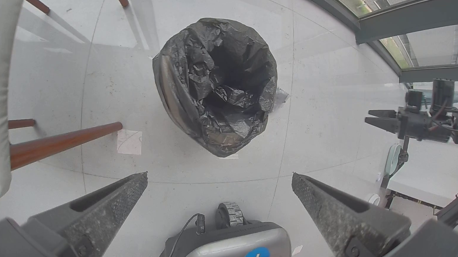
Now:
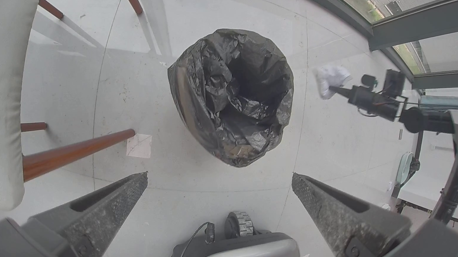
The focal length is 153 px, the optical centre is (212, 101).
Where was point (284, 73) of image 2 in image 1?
[266, 61]
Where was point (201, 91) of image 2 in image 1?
[185, 79]
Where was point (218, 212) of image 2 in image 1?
[208, 204]
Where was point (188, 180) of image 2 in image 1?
[177, 172]
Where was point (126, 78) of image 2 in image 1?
[113, 72]
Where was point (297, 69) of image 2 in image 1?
[284, 61]
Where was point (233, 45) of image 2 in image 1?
[215, 34]
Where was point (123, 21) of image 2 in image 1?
[110, 14]
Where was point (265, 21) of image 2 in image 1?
[251, 14]
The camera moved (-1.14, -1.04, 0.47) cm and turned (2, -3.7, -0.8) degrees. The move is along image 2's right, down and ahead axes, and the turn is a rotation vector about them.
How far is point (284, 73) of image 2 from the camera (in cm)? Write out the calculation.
In image 1: (266, 61)
Lens distortion: small
Without the rotation = (266, 61) rotated by (-2, 3.7, 0.8) degrees = (277, 67)
Disparity in x = 277 - 284 = -7 px, too small to triangulate
Depth ~ 27.3 cm
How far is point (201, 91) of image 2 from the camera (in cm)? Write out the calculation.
In image 1: (185, 79)
Lens distortion: small
Without the rotation = (185, 79) rotated by (-2, 3.7, 0.8) degrees = (195, 84)
Disparity in y = 84 - 91 = -7 px, too small to triangulate
Depth ~ 25.3 cm
